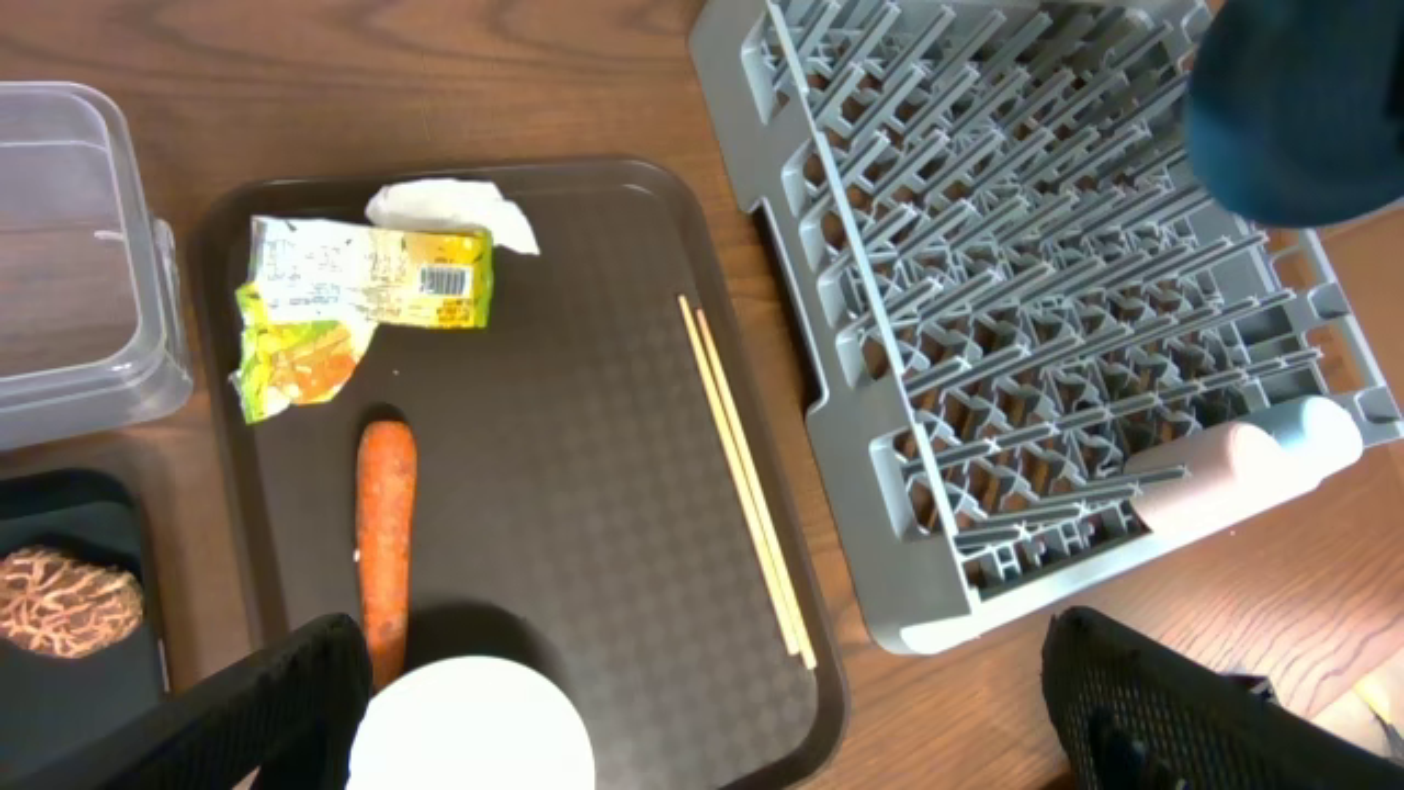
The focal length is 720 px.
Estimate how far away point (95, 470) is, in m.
0.34
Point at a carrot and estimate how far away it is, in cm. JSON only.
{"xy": [387, 461], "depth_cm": 36.7}
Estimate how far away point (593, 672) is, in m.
0.40
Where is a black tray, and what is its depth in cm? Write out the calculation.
Location: (586, 571)
Edge pixels: (241, 534), (770, 439)
Apparent span = sqrt((770 - 241)^2 + (534 - 439)^2) = 537 px
Real span: about 30.1 cm
Depth = focal length * real span / apparent span = 720 * 30.1 / 537 = 40.4 cm
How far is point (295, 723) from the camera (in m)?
0.08
